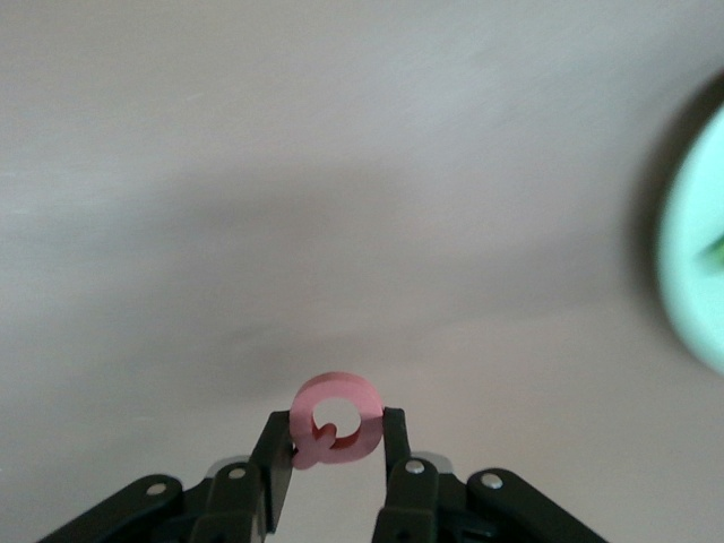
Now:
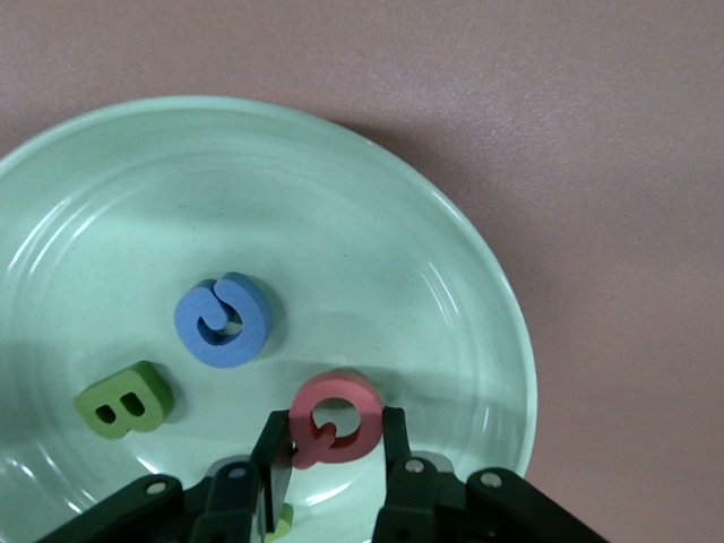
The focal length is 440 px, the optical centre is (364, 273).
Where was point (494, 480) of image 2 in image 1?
on the gripper
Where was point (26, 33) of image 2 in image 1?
[670, 38]
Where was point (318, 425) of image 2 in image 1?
moved
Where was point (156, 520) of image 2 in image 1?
on the gripper
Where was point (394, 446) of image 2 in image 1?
on the gripper
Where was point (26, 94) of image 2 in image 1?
[667, 75]
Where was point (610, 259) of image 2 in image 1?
out of view
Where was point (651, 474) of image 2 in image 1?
out of view
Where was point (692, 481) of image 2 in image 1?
out of view
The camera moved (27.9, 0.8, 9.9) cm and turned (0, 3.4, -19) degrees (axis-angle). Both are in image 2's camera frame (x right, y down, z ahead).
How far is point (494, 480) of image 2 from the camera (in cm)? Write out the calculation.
In image 1: it moves with the camera, so can't triangulate
Depth by eye ≈ 10.7 cm
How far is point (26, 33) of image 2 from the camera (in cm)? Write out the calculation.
In image 1: (670, 38)
Lens distortion: small
Corrected for the turn = (670, 38) rotated by (0, -3.4, 19) degrees = (689, 151)
Disparity in x = 689 − 26 = 663 px
Pixels from centre = 689 − 364 = 325 px
Depth = (focal length × move right − pixels from centre × move ahead) / disparity = (440 × 27.9 − 325 × 9.9) / 663 = (12276 − 3217.5) / 663 = 9058.5 / 663 = 13.7 cm
